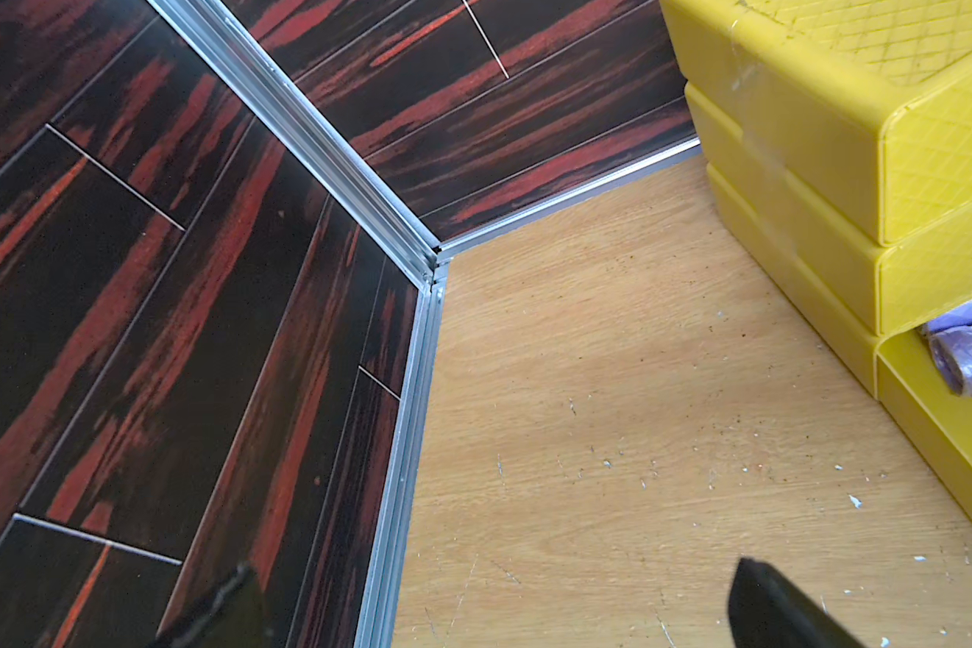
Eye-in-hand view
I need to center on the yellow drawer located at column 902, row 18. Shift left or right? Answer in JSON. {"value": "right"}
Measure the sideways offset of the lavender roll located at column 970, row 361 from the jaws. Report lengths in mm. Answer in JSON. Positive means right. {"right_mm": 273}
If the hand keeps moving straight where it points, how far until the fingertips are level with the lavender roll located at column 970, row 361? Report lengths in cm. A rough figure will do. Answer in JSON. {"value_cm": 17}
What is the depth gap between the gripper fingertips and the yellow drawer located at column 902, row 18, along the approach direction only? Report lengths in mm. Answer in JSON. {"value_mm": 169}
